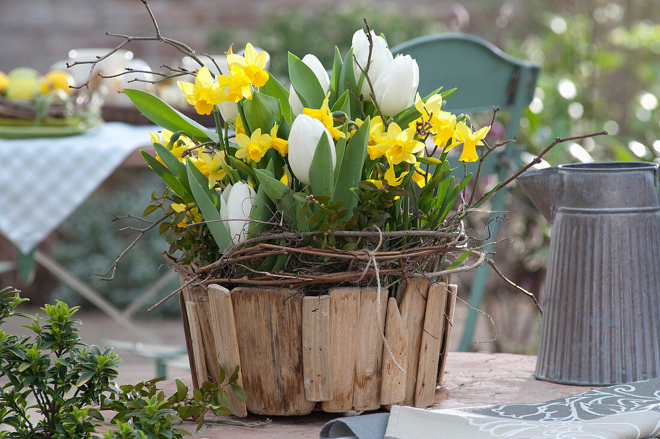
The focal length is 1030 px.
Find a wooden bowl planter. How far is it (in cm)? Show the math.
Pixel: (320, 346)
Edges: (187, 342), (447, 348)
Apparent size = √((447 − 187)² + (348 − 342)²) = 260 px
Actual size ≈ 27.3 cm
Distance = focal length × actual size / apparent size = 1030 × 27.3 / 260 = 108.2 cm
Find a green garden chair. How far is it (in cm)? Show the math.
Pixel: (473, 97)
Edges: (468, 36), (470, 345)
Apparent size = √((470 − 468)² + (345 − 36)²) = 309 px
Actual size ≈ 56.2 cm
Distance = focal length × actual size / apparent size = 1030 × 56.2 / 309 = 187.3 cm
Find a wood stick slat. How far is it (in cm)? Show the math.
Pixel: (225, 340)
Edges: (216, 285), (238, 416)
Apparent size = √((238 − 216)² + (416 − 285)²) = 133 px
Actual size ≈ 14.0 cm
Distance = focal length × actual size / apparent size = 1030 × 14.0 / 133 = 108.4 cm
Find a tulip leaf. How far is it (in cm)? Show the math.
Pixel: (351, 166)
Edges: (343, 206), (367, 117)
Apparent size = √((367 − 343)² + (206 − 117)²) = 92 px
Actual size ≈ 9.4 cm
Distance = focal length × actual size / apparent size = 1030 × 9.4 / 92 = 105.2 cm
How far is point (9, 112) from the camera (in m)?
1.96
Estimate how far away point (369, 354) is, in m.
1.08
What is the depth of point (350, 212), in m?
1.08
